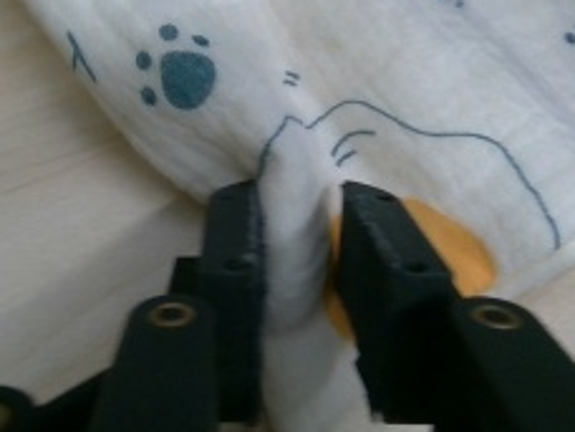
Input: Pixel (250, 54) and pixel (402, 26): how much farther off is the second one? Use centimeters.
Output: 2.7 centimetres.
Input: Pixel (278, 329) and pixel (493, 236): how much farther off is the second one? Use centimeters.
Output: 2.0 centimetres.
Input: I need to know: is pixel (266, 360) nearer the camera than pixel (482, 238) is?
Output: Yes.
Input: What's the distance from my viewpoint to pixel (329, 44)? Use centimeters.
Output: 11.8 centimetres.
Input: What distance is there between pixel (493, 236) and pixel (250, 54)? Use centimeters.
Output: 5.8 centimetres.
